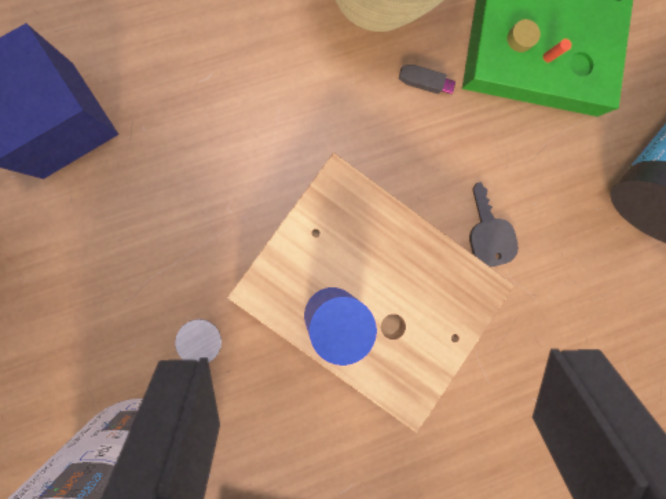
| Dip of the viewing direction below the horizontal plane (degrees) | 83° |
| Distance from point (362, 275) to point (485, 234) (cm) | 9 centimetres |
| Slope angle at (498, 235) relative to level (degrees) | 0° |
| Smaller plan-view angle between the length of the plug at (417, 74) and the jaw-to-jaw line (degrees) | 16° |
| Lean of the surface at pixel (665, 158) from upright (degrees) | 25° |
